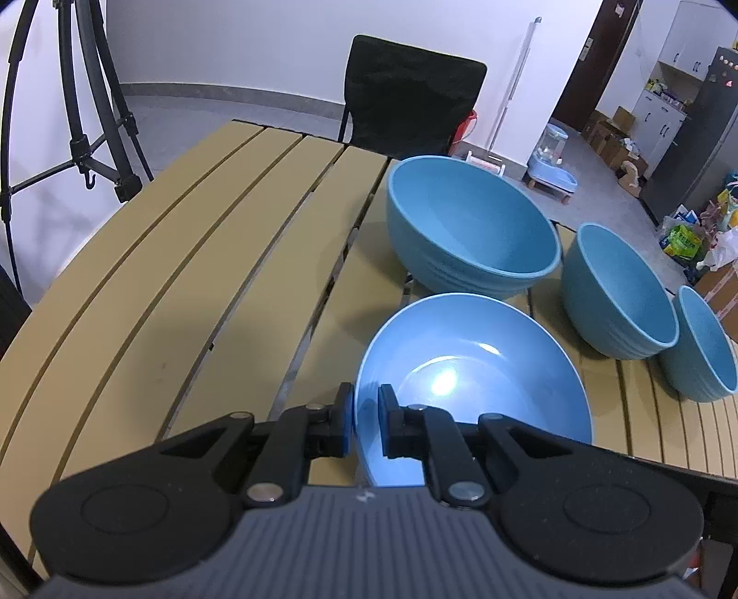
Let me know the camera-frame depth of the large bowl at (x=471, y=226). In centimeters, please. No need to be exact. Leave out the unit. 32
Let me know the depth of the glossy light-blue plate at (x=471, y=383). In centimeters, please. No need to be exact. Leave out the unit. 20
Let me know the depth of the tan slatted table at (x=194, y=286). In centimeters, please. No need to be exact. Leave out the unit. 25
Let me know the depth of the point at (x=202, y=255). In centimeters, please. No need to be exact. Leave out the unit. 27
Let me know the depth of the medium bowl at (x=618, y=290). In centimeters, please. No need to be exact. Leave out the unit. 31
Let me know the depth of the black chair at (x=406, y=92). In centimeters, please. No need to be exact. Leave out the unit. 72
